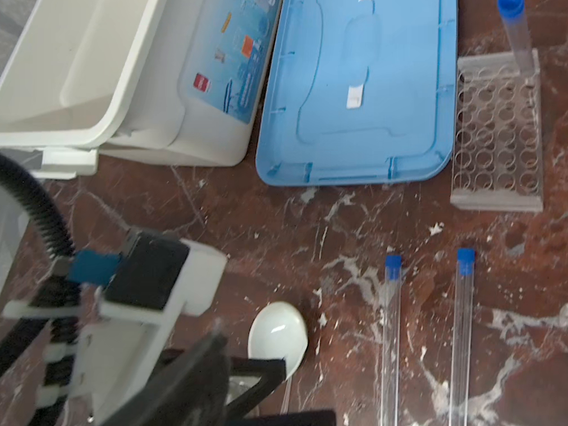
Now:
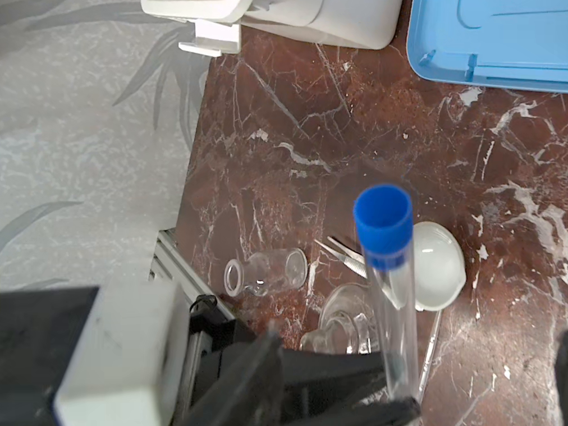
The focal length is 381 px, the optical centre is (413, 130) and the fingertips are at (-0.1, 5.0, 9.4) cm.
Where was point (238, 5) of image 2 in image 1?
[104, 132]
